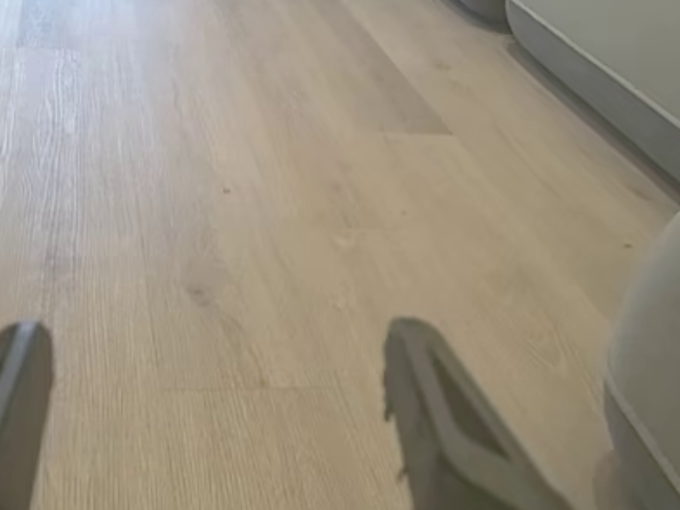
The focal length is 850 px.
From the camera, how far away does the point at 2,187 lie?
105.9 cm

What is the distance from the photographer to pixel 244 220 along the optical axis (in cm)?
109.3

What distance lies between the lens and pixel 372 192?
3.962 ft

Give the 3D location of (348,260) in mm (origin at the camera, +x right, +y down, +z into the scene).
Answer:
(7, 7, 1057)

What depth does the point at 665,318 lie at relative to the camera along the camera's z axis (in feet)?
2.230

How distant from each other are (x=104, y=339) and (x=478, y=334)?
411 millimetres

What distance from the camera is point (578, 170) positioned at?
139.0 cm

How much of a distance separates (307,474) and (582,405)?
12.50 inches

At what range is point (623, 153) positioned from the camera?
58.19 inches

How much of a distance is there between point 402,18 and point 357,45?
10.00 inches

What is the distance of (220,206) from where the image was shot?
1105mm

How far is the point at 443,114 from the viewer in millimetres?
1490

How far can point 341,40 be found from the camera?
174.1 cm

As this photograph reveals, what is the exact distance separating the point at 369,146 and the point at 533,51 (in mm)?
570

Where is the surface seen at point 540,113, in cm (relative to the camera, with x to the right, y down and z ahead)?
(35.1, -25.3, 156.1)

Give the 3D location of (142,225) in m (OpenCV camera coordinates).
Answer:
(-0.248, -0.036, 1.038)
